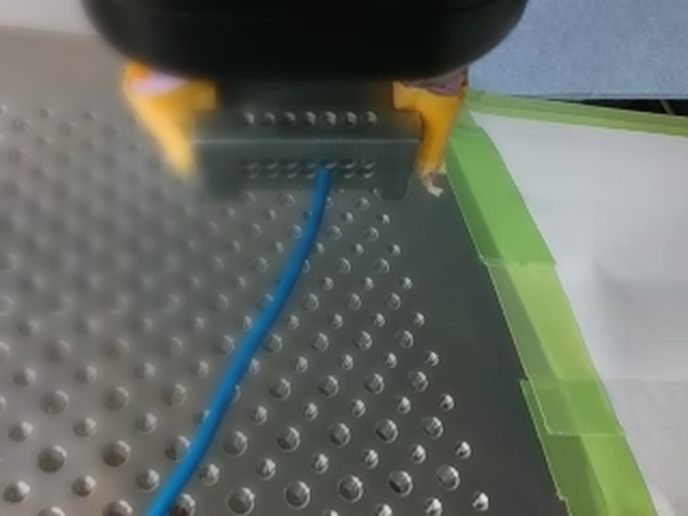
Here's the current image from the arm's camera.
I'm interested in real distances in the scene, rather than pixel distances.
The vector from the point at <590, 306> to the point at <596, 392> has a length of 53 mm.
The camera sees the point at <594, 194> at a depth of 409 mm.
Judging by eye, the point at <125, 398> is 236 mm from the camera.
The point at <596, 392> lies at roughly 305 mm from the camera.
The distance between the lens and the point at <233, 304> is 275 mm.
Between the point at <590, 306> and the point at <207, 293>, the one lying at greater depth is the point at <590, 306>.
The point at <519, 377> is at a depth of 297 mm.
